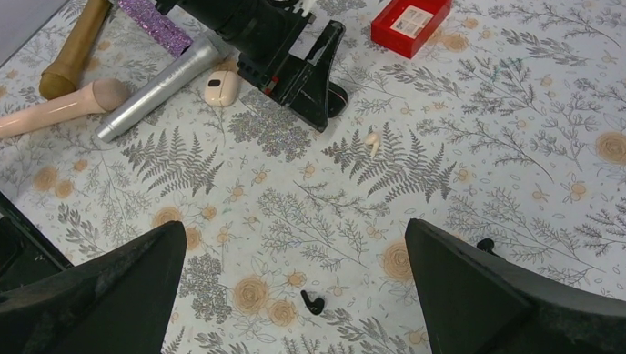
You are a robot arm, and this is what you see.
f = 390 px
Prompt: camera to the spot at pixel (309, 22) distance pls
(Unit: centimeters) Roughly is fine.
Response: 40 cm

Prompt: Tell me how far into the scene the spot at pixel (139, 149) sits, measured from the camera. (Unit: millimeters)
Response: 541 mm

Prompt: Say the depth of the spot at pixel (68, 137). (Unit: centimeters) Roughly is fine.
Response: 57 cm

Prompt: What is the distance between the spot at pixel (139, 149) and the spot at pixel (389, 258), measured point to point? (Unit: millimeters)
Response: 368 mm

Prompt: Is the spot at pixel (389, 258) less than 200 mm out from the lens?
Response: no

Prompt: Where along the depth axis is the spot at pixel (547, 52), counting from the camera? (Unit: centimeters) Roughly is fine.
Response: 50 cm

